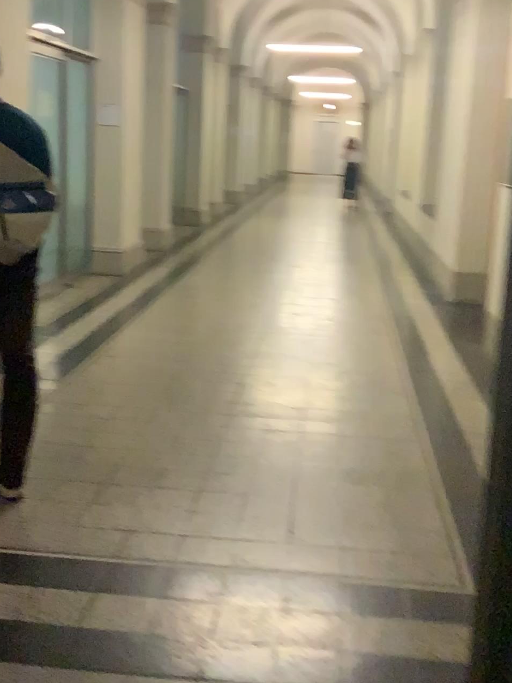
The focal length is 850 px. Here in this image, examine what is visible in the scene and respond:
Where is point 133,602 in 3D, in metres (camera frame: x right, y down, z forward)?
(-0.38, 0.81, 2.76)

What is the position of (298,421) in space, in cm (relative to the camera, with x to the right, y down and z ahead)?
(22, 41, 447)

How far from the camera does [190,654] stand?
252cm

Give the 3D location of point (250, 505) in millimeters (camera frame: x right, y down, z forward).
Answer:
(-22, 650, 3478)

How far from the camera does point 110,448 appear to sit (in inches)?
158

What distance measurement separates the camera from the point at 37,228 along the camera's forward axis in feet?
11.2

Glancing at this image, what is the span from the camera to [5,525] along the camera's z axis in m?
3.21

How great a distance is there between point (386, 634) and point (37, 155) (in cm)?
221

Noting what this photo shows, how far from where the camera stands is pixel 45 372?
196 inches

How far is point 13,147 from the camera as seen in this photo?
10.9 ft

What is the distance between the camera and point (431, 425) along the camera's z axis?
4485mm

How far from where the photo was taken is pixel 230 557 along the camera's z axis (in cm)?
306

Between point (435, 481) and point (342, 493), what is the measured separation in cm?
45

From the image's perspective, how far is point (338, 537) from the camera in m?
3.24
